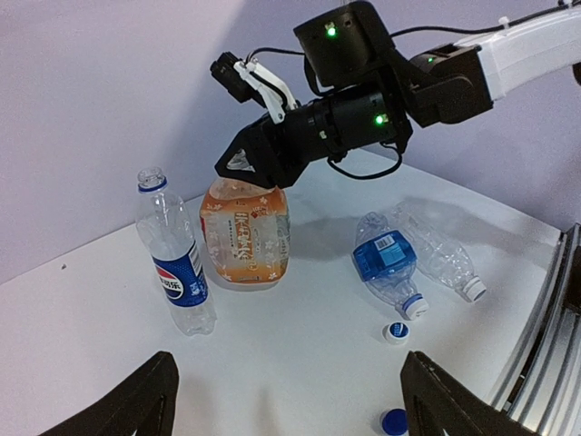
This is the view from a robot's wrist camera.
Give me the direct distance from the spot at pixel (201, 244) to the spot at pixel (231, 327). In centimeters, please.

The distance is about 21.3 centimeters.

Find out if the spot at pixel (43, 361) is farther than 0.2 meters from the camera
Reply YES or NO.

YES.

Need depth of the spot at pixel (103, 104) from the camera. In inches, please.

Around 20.1 inches.

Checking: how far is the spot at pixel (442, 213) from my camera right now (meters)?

The camera is 0.599 meters from the spot at pixel (442, 213).

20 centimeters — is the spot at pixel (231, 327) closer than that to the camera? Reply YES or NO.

NO.

